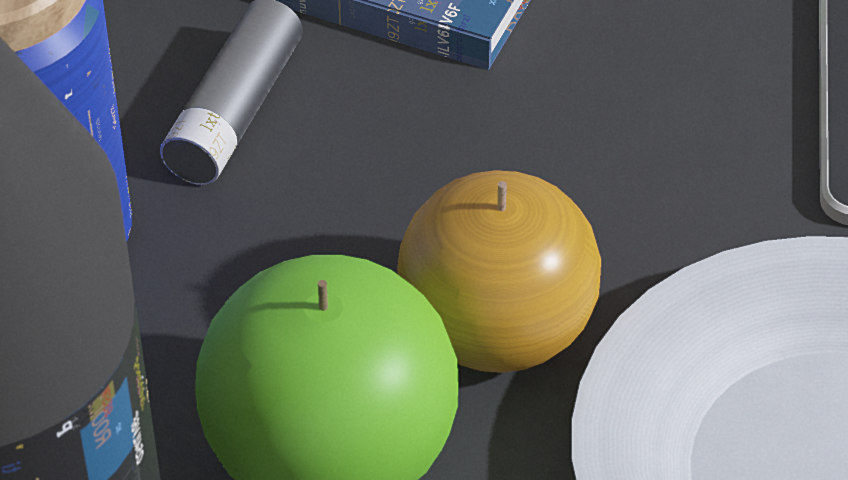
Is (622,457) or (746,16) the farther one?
(746,16)

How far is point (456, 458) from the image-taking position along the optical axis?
27.90 inches

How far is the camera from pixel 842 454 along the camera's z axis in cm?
70.5

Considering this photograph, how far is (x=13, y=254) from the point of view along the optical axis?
0.495m

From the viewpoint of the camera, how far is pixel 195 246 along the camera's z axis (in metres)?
0.764

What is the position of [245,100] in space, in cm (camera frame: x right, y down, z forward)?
(-5.8, -4.5, 78.3)

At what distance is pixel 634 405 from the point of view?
706 millimetres

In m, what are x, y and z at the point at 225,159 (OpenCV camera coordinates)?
(-0.064, -0.026, 0.774)

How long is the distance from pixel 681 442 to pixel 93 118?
0.646 feet

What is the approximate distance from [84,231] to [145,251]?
0.254m

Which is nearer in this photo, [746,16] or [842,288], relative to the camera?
[842,288]

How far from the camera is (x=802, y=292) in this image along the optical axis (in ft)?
2.412

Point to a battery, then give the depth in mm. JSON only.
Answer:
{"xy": [231, 92], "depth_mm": 781}

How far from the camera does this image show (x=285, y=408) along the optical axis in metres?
0.648

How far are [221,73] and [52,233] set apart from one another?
0.952 feet

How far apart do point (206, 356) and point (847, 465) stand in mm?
190

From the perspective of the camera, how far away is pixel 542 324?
2.286ft

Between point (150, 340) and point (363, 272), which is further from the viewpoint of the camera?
point (150, 340)
